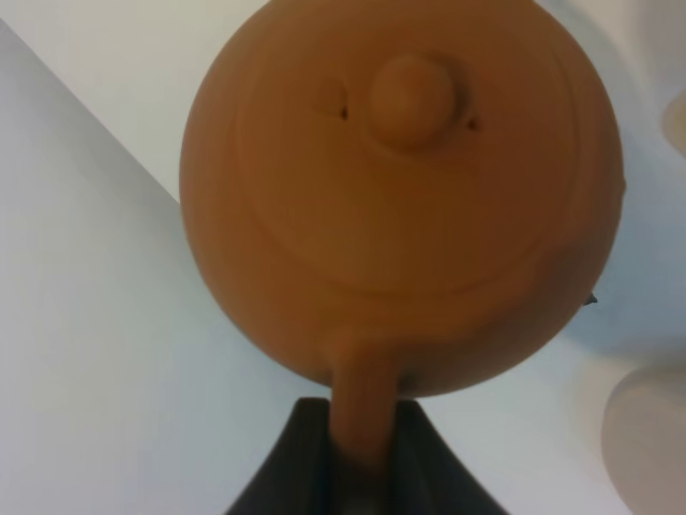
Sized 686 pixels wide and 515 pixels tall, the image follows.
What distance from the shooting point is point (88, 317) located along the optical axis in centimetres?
46.0

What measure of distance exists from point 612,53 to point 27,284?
0.411m

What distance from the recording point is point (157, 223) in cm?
49.2

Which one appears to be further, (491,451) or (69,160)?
(69,160)

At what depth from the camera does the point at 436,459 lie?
3.76 inches

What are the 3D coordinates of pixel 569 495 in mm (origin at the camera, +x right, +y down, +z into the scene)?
(106, 113, 316)

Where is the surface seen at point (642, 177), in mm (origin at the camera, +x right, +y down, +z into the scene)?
(92, -26, 206)

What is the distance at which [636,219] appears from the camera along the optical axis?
0.708 feet

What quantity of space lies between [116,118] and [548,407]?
0.342 metres

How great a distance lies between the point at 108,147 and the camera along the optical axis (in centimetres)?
50.4

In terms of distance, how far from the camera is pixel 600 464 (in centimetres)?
28.9

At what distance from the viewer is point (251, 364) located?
0.468m

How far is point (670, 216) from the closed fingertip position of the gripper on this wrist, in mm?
136

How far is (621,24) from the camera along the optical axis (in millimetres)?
186

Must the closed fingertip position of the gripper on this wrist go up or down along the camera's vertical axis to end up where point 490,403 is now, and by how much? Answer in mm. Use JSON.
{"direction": "down", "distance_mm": 41}

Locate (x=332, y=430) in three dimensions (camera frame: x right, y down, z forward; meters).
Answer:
(-0.002, 0.026, 0.099)

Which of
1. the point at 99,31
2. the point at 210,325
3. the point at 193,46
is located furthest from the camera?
the point at 210,325

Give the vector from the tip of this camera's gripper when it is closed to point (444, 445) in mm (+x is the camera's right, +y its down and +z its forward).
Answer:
(11, -2, -24)

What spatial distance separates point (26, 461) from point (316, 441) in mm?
390

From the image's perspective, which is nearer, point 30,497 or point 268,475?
point 268,475

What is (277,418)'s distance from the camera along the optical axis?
458mm

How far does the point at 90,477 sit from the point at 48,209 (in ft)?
0.641

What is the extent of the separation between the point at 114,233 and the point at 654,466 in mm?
385

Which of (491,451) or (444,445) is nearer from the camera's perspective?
(444,445)

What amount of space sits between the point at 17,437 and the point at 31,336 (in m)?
0.067

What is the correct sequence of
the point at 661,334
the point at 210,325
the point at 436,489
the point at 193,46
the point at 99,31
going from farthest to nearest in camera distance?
1. the point at 210,325
2. the point at 99,31
3. the point at 193,46
4. the point at 661,334
5. the point at 436,489

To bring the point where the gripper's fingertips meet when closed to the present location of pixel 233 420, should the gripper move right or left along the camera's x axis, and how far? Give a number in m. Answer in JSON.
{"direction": "left", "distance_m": 0.084}
